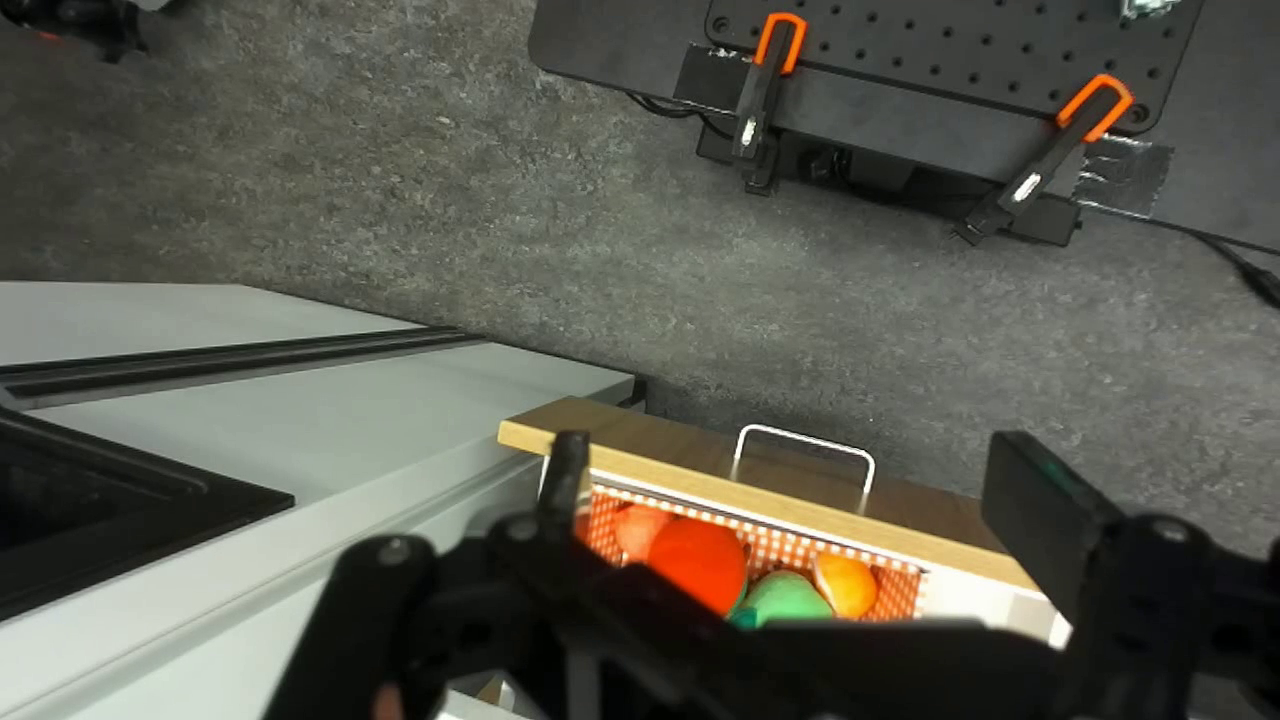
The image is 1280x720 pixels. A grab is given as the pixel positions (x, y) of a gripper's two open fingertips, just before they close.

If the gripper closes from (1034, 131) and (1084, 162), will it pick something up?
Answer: Yes

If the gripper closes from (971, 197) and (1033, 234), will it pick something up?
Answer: No

